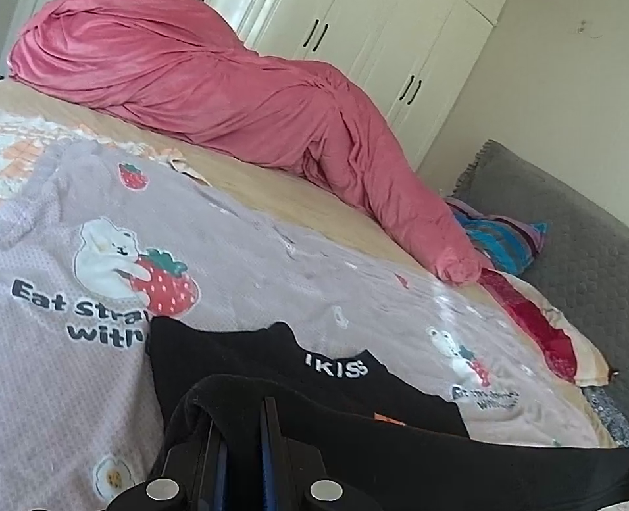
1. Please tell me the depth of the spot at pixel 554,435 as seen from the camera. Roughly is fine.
Close to 25in.
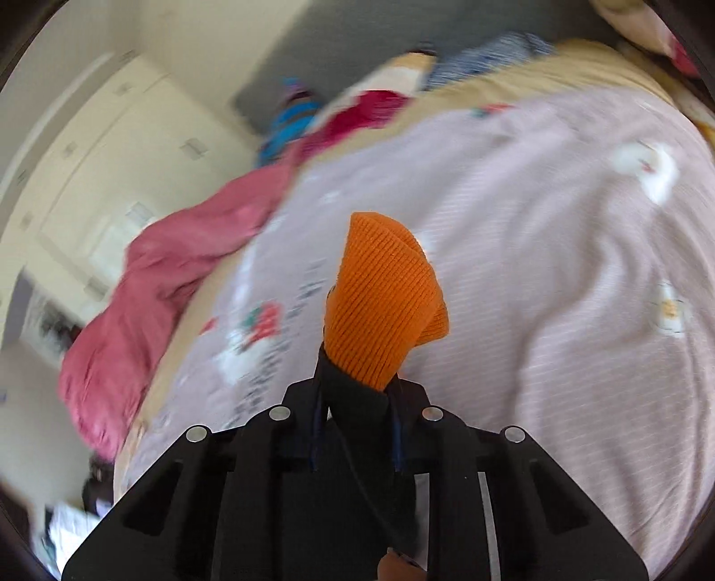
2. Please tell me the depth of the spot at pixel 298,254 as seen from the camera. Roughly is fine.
Close to 17in.
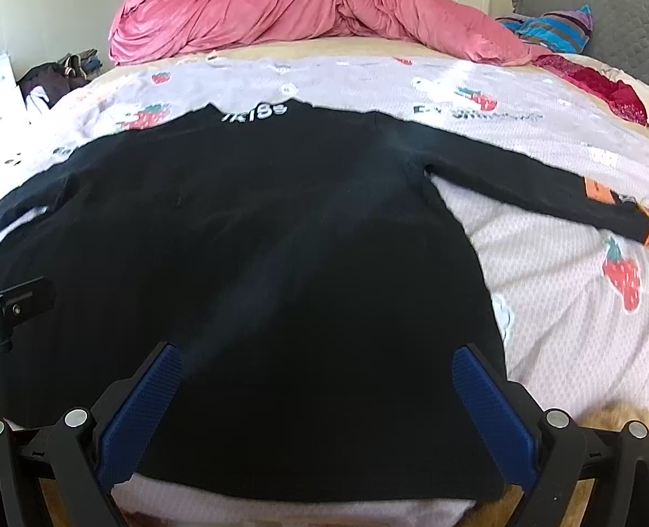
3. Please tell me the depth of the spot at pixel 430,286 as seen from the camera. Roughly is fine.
Close to 8in.
